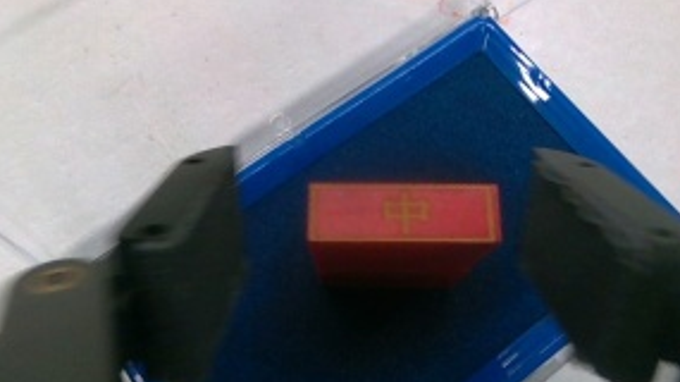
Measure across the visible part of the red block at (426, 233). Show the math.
Actual span: about 3.3 cm
Edges: (306, 233), (502, 233)
Apparent span = 502 - 306 = 196 px
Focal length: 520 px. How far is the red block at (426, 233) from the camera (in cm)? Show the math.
Distance from the camera = focal length * actual span / apparent span = 520 * 3.3 / 196 = 8.8 cm
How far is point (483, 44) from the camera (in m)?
0.145
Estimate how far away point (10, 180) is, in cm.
15.2
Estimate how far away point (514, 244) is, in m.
0.130
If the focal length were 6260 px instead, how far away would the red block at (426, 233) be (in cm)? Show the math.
Distance from the camera = focal length * actual span / apparent span = 6260 * 3.3 / 196 = 105.4 cm
